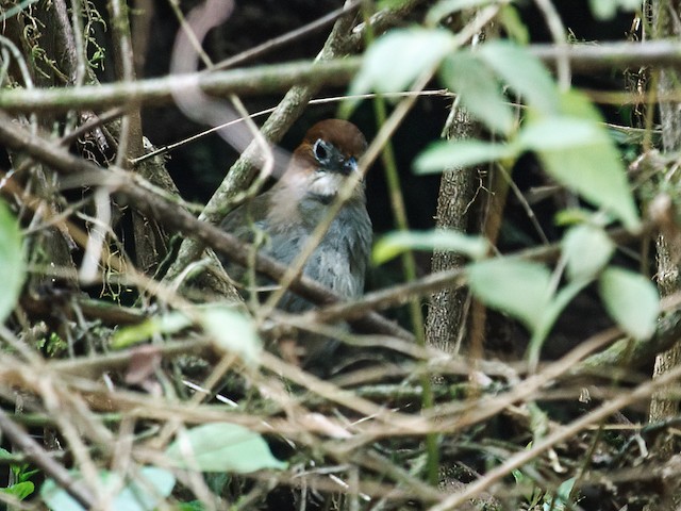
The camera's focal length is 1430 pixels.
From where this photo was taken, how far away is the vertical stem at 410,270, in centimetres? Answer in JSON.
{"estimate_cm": 80.0}
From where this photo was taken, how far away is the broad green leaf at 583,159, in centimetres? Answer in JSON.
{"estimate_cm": 70.9}
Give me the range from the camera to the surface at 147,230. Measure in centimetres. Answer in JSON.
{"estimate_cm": 119.6}
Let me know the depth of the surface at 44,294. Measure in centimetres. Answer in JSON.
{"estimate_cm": 86.9}
